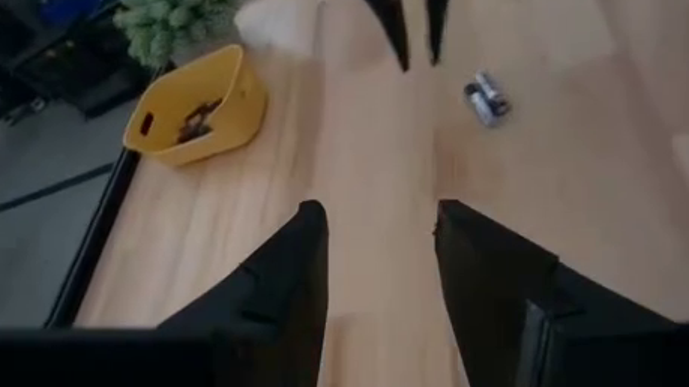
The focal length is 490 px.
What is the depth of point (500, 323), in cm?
7.2
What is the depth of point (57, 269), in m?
2.21
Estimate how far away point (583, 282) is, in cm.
6.7
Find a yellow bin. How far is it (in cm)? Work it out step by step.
Pixel: (216, 77)
Edges: (127, 147), (260, 81)
Size in pixels = sqrt((260 - 127)**2 + (147 - 81)**2) = 148 px
Physical size ~ 16.3 cm
Depth = focal length * physical size / size in pixels = 490 * 16.3 / 148 = 54.0 cm
